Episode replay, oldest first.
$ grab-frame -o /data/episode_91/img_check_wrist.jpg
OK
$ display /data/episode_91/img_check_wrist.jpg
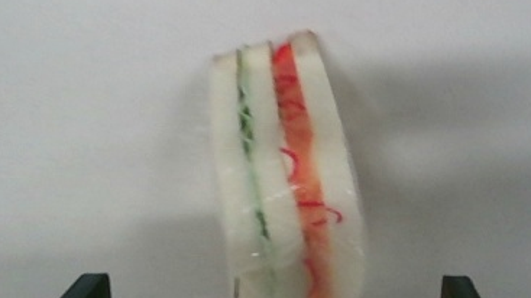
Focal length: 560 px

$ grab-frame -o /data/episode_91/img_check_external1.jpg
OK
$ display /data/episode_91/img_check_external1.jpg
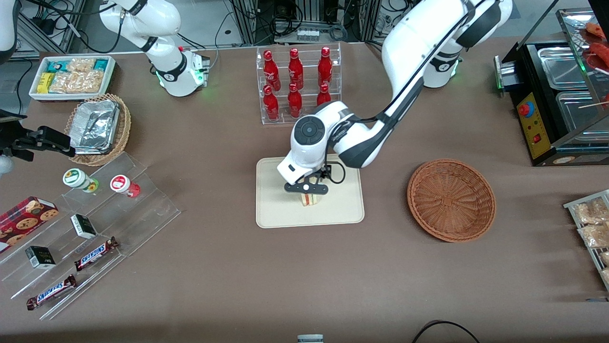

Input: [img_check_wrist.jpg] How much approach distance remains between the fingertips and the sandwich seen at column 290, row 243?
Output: about 33 mm
